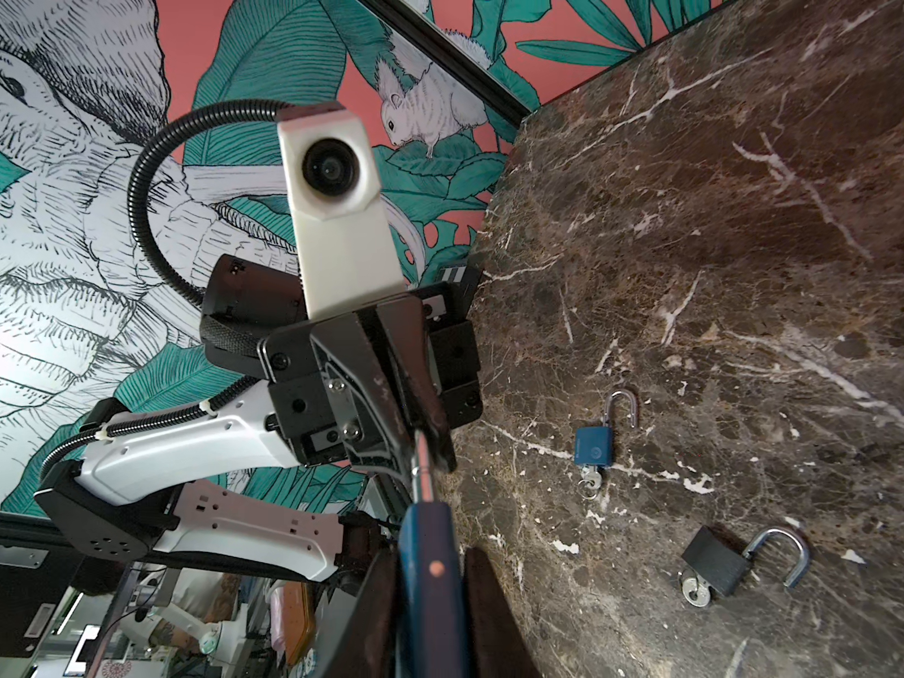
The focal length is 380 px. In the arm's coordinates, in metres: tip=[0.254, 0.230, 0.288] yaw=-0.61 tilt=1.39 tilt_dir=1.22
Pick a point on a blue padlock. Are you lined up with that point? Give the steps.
Blue padlock: at (425, 564)
Where the gripper would land if it went straight down: (840, 665)
Offset right in the image ~ 0.016 m, ignoring height (the point only appears left of the landing spot because of the viewpoint)
Offset up in the image ~ -0.005 m, ignoring height (the point only appears above the landing spot because of the viewpoint)
Image right, in the arm's axes = (cos(yaw), sin(yaw)) = (cos(-0.61), sin(-0.61)) = (0.820, -0.573)
Image up, in the arm's axes = (-sin(yaw), cos(yaw)) = (0.573, 0.820)
Move = offset right * image right + offset up * image up = 0.016 * (0.820, -0.573) + (-0.005) * (0.573, 0.820) = (0.010, -0.013) m
Target = tip + move = (0.254, 0.230) + (0.010, -0.013) = (0.264, 0.217) m
Length of the move = sqrt(0.010**2 + (-0.013)**2) = 0.016 m
Lined up (within 0.02 m)? 0.016 < 0.02, so yes
